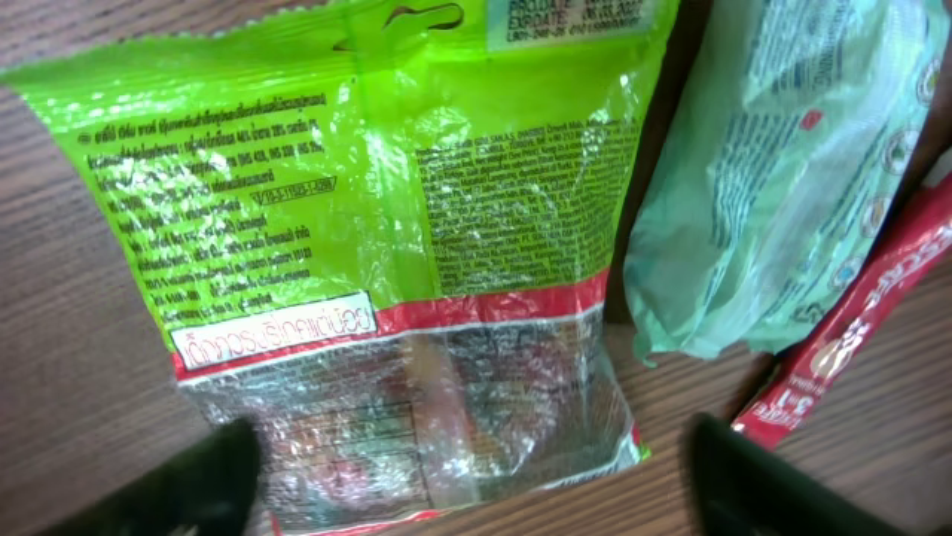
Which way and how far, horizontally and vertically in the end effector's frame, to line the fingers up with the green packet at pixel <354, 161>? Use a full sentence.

The in-plane displacement from the gripper axis to the green packet at pixel <354, 161> amounts to 2.7 centimeters to the left and 4.6 centimeters up.

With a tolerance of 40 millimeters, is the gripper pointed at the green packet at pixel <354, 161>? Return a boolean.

false

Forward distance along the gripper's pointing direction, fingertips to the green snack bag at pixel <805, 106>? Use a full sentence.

The green snack bag at pixel <805, 106> lies ahead of the gripper tips, along the gripper axis, by 5.6 centimeters.

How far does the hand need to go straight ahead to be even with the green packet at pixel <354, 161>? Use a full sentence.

Depth-wise, along the approach, the green packet at pixel <354, 161> lies in front of the fingers by 3.8 centimeters.

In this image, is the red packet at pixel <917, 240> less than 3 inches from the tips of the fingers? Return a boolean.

false

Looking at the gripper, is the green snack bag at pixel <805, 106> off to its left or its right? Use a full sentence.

The green snack bag at pixel <805, 106> lies to the gripper's right.

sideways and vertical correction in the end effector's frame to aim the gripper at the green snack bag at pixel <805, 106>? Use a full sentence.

The alignment correction needed for the green snack bag at pixel <805, 106> in gripper coordinates is 8.4 centimeters to the right and 5.6 centimeters up.

